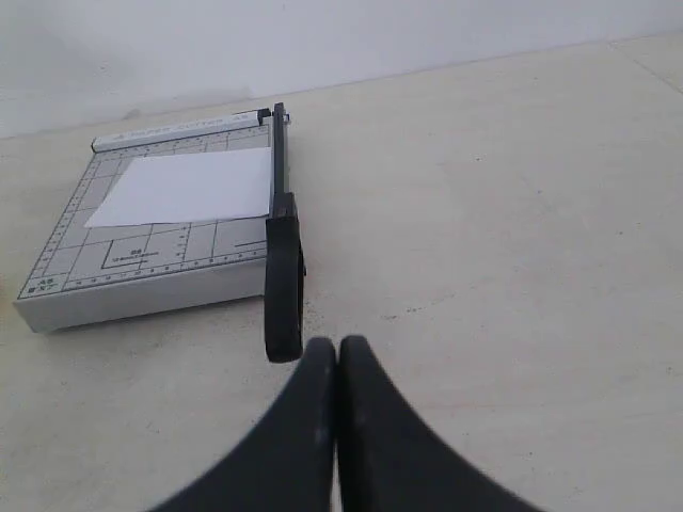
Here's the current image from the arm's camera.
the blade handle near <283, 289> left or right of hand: Left.
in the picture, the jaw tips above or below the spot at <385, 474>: Above.
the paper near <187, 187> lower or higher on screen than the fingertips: Higher.
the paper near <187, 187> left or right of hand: Left.
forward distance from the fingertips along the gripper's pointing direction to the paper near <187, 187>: 32.3 cm.
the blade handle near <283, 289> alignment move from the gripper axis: Left 2.9 cm, then down 5.9 cm.
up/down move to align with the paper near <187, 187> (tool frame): Down 4.5 cm.
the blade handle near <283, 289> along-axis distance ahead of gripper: 16.1 cm.
